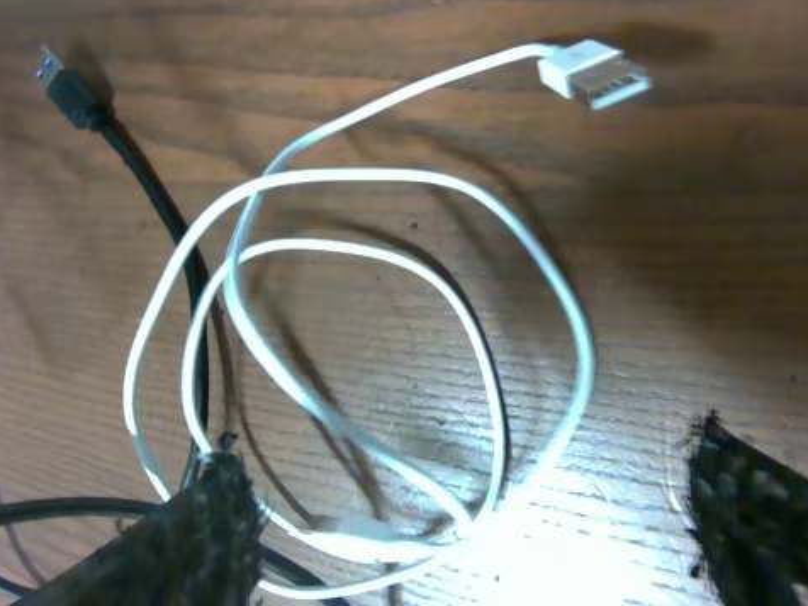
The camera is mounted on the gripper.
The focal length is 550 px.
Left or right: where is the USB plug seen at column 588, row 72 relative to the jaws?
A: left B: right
B
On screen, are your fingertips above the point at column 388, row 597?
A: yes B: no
A
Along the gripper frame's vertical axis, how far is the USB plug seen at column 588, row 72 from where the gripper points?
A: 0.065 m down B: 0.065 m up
B
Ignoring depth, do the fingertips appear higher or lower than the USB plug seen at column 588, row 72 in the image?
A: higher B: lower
B
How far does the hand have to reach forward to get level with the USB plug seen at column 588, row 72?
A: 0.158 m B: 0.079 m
B
